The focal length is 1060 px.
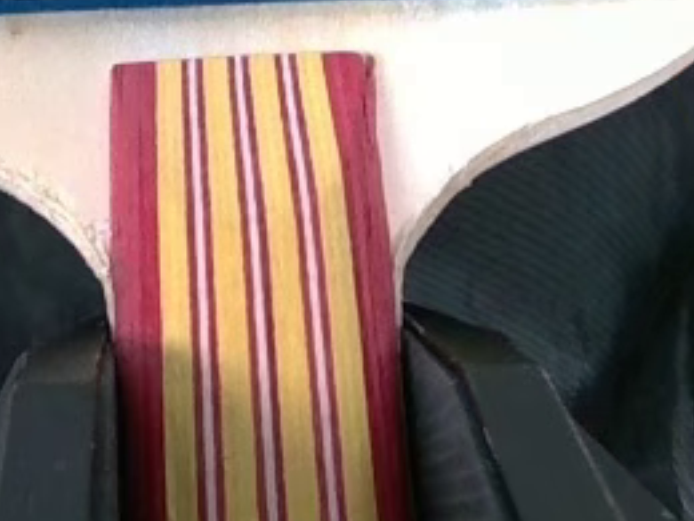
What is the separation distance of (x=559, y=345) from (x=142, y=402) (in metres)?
0.08

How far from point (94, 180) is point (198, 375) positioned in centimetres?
2.5

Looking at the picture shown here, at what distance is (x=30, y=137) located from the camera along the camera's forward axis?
99 millimetres

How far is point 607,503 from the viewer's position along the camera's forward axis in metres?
0.07

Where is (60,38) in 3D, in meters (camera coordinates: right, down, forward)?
(-0.029, -0.023, 0.104)

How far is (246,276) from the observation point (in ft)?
0.28

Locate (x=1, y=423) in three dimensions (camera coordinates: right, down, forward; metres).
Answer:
(-0.023, 0.011, 0.069)

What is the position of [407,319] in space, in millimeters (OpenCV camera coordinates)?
(5, 5, 91)

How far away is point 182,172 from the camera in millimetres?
93

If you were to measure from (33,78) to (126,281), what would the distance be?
0.091ft

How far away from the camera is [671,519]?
6.8 centimetres

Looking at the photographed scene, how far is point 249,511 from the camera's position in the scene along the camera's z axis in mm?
77

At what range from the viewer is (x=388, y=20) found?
0.358 feet

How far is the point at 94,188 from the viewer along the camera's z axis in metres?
0.10

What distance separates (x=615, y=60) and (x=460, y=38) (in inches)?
0.59

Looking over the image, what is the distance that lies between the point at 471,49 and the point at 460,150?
1.2 centimetres

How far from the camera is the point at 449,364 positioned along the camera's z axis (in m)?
0.08
